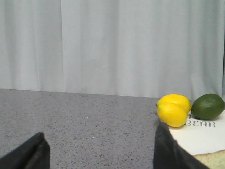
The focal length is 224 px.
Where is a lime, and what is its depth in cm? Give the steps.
Pixel: (208, 106)
Edge pixels: (208, 94), (208, 120)
Span in pixels = 120 - 94 = 26 px
True span ≈ 7.0 cm
Distance from the camera = focal length · true span / span in pixels = 224 · 7.0 / 26 = 60.3 cm
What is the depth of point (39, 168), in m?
0.096
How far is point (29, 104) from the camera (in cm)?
67.6
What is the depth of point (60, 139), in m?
0.506
